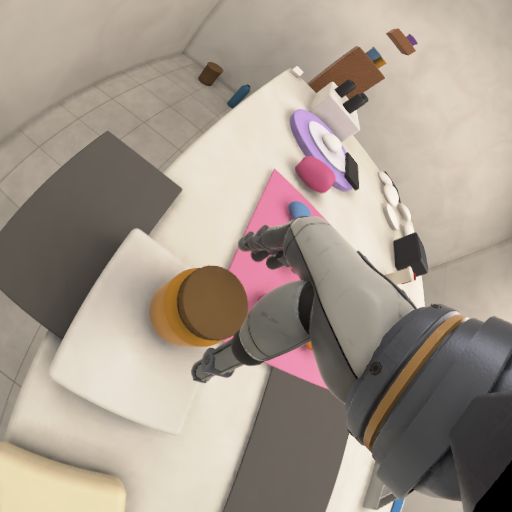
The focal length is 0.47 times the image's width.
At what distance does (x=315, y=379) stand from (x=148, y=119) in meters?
1.618

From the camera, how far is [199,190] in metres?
0.429

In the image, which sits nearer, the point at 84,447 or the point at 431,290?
the point at 84,447

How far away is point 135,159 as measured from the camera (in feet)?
1.138

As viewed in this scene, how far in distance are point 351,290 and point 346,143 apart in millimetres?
1318

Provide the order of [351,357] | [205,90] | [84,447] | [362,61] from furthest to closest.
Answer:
[205,90]
[362,61]
[84,447]
[351,357]

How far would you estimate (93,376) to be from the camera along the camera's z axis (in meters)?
0.181

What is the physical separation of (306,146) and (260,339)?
29.87 inches

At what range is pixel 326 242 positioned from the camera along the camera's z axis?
110mm

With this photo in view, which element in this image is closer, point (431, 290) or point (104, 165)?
point (104, 165)

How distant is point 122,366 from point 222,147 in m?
0.473

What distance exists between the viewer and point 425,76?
128.9cm

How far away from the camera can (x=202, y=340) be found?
0.201 meters

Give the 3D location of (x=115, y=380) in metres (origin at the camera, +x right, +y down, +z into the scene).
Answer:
(-0.141, 0.125, 0.194)

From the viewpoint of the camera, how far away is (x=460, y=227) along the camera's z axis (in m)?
2.256

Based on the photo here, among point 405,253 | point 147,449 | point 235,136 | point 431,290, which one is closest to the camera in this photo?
point 147,449

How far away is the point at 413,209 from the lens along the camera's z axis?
7.781 ft

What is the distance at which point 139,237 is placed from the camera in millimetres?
261

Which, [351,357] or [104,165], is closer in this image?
[351,357]

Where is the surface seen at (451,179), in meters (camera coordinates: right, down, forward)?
(2.066, -0.808, 1.895)

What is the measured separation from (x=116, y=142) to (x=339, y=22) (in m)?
2.090

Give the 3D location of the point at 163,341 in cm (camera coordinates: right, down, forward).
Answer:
(-10.1, 9.4, 24.2)

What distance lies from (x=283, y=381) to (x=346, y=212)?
624 mm
